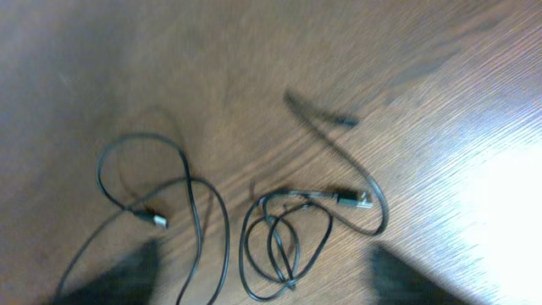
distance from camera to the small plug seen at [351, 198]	9.3 in
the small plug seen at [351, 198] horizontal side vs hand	right
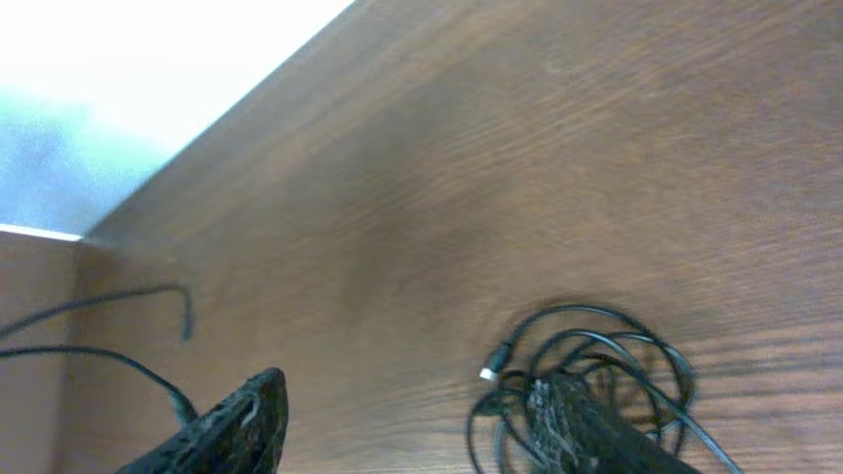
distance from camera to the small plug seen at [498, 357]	10.4 in
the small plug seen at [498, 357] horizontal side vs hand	right
